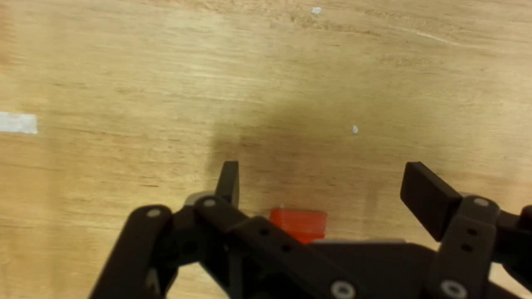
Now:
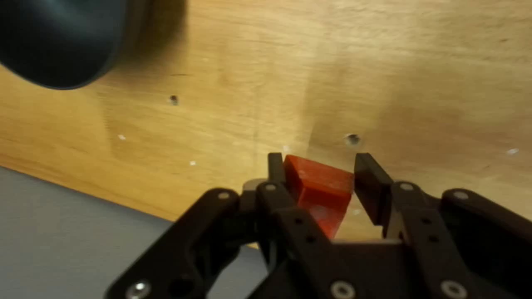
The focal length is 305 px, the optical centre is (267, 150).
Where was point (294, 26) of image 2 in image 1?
[28, 212]
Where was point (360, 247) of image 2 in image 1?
on the gripper
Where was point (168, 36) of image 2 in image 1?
out of view
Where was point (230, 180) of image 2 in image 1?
out of view
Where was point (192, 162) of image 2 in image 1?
out of view
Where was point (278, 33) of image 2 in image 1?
[12, 217]
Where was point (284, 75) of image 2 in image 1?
[27, 254]
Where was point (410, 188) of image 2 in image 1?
on the gripper
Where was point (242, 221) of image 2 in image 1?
on the gripper
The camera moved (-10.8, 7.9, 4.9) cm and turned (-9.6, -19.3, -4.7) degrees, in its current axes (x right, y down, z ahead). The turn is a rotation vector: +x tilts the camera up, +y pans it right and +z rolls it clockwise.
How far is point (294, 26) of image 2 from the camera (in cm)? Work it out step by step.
In image 1: (28, 212)
Lens distortion: small
Without the rotation = (28, 212) rotated by (9.6, 19.3, 4.7) degrees = (164, 141)
Disparity in x = 164 − 294 = -130 px
Pixels from centre = 164 − 267 = -103 px
Depth = (focal length × move right − pixels from centre × move ahead) ÷ disparity = (305 × (-10.8) − (-103) × 4.9) ÷ (-130) = (-3294 − (-504.7)) ÷ (-130) = -2789.3 ÷ (-130) = 21.5 cm
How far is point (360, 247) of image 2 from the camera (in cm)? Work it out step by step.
In image 1: it moves with the camera, so can't triangulate
Estimated depth ≈ 9.4 cm
